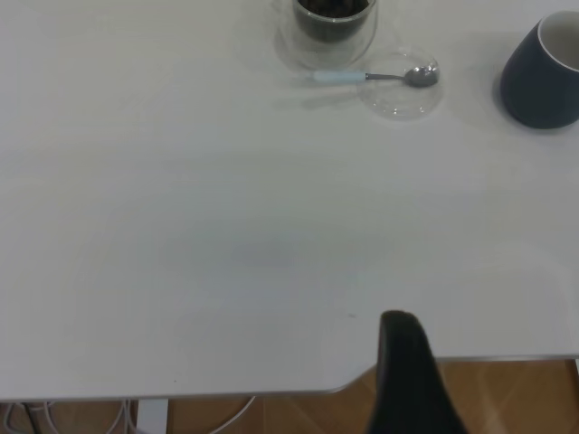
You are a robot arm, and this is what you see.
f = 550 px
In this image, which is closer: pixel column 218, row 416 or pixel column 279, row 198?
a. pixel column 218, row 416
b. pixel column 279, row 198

b

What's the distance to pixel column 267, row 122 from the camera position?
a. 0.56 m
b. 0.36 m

a

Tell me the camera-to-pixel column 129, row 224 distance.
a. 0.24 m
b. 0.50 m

b

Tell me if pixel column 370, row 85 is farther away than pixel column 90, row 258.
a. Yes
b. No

a

